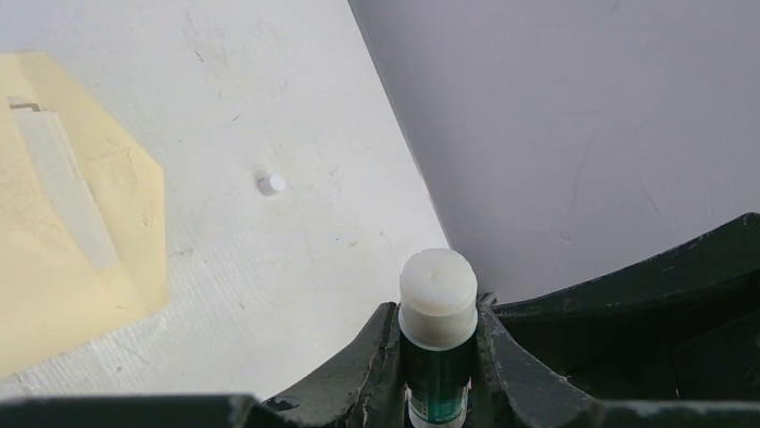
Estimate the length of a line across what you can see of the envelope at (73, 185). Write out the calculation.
True size ≈ 21.4 cm
Edge pixels: (73, 80), (73, 347)
Size in pixels = 347 − 80 = 267 px
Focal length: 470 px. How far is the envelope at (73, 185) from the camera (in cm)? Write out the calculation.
Depth = focal length × true size / size in pixels = 470 × 21.4 / 267 = 37.7 cm
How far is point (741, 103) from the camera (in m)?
0.573
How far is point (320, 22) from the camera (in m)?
0.640
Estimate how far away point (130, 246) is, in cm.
38.9
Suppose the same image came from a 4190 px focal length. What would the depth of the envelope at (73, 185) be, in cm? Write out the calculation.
Depth = focal length × true size / size in pixels = 4190 × 21.4 / 267 = 335.8 cm
